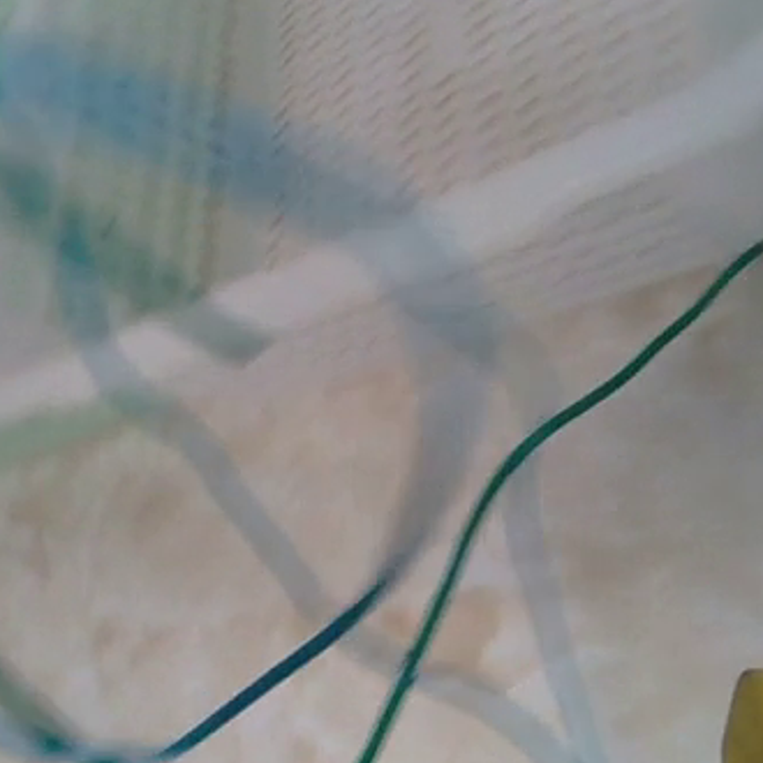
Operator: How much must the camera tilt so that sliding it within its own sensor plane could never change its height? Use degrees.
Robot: ~42 degrees.
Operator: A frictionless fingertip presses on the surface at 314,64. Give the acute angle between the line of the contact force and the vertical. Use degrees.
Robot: ~1 degree.
